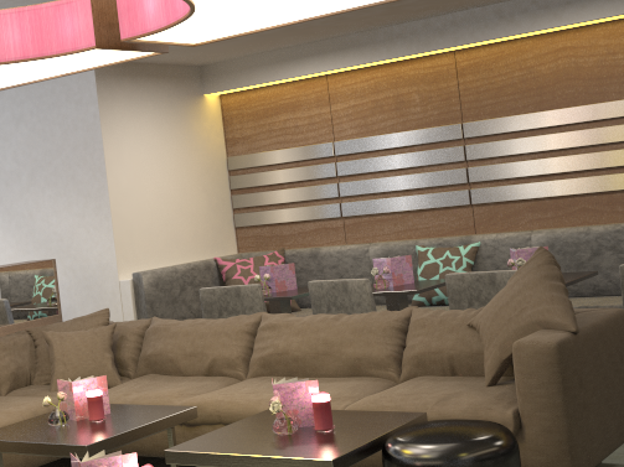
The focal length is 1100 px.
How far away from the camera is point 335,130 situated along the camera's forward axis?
7.28 m

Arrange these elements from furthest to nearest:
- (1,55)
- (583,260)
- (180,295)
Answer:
(180,295)
(583,260)
(1,55)

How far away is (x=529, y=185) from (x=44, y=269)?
2875mm

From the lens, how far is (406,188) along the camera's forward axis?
703 centimetres

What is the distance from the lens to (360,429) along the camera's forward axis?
3746 mm

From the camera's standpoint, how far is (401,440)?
3.46m

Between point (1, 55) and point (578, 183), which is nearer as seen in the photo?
point (1, 55)

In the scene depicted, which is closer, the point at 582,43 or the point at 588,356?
the point at 588,356

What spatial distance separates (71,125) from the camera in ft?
22.2

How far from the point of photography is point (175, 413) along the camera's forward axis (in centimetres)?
434

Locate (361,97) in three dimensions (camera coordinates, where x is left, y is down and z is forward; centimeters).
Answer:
(-32, -88, 715)

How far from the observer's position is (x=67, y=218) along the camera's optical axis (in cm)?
686

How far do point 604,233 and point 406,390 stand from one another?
2.34 meters

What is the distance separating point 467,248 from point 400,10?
1467 millimetres

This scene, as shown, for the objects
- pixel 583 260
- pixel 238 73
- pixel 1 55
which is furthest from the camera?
pixel 238 73

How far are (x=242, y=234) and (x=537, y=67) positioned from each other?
2.37 m

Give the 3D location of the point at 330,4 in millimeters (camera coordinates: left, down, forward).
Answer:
(-67, -848, 4060)

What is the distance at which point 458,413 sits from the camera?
408 centimetres

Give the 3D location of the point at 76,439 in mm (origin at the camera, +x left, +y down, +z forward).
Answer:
(873, 765, 4020)

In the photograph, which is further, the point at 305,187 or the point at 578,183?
the point at 305,187

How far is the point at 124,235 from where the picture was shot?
6.76 meters

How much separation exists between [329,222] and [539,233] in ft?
4.87

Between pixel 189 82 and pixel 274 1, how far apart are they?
3665mm
